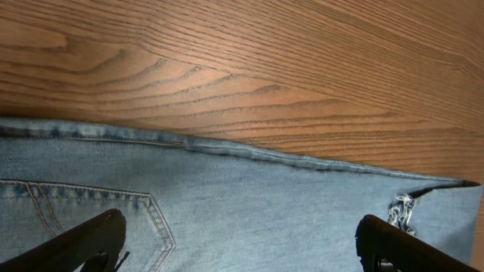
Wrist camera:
Input: Which side would I find the pocket located at [46, 207] on relative to my fingers, left or right?
Output: left
Input: how far left-right is the denim relative to the hand
Output: left 8 mm
